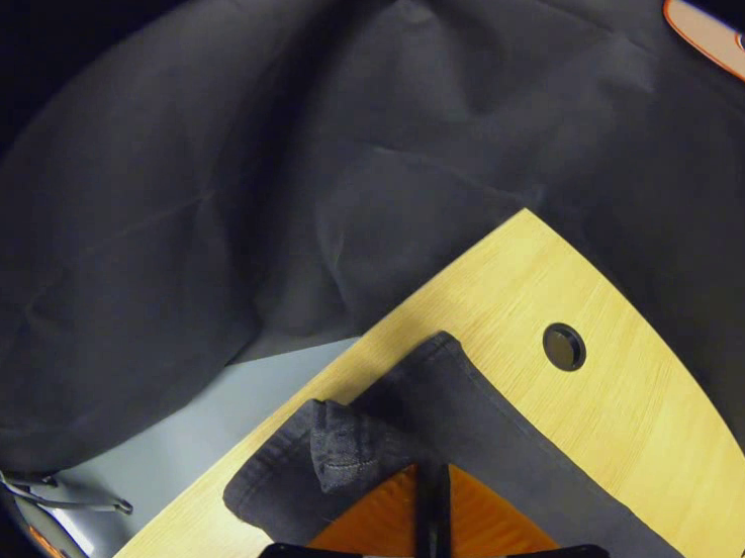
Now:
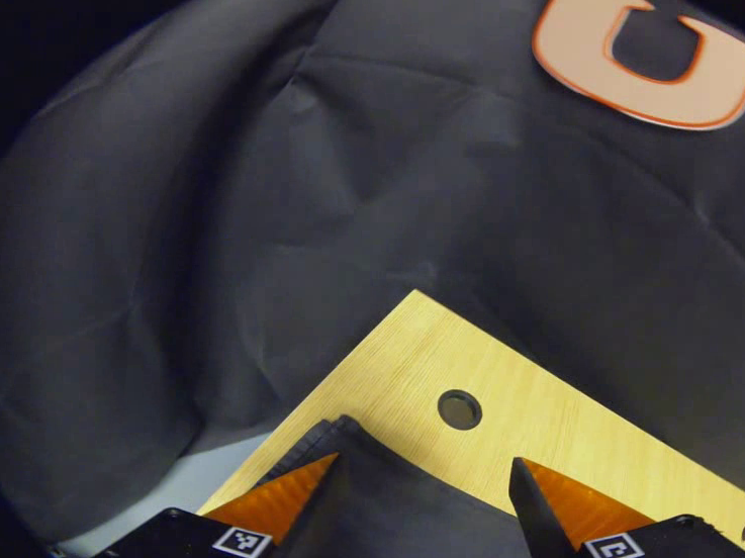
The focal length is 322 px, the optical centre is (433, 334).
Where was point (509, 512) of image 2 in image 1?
[592, 475]
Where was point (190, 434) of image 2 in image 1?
[244, 339]
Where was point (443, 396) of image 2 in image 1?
[548, 328]
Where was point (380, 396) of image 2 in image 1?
[483, 316]
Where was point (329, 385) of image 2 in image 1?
[426, 295]
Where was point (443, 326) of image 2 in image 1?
[553, 251]
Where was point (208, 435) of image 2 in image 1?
[264, 340]
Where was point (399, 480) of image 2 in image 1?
[491, 415]
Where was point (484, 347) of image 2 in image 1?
[592, 285]
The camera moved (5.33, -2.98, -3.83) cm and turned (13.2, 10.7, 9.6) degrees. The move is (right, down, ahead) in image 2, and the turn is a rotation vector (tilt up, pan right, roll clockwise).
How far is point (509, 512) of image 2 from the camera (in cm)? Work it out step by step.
In image 1: (592, 475)
Lens distortion: too large to triangulate
Estimated depth ≈ 30.6 cm
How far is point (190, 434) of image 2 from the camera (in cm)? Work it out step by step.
In image 1: (244, 339)
Lens distortion: too large to triangulate
Estimated depth ≈ 72.6 cm
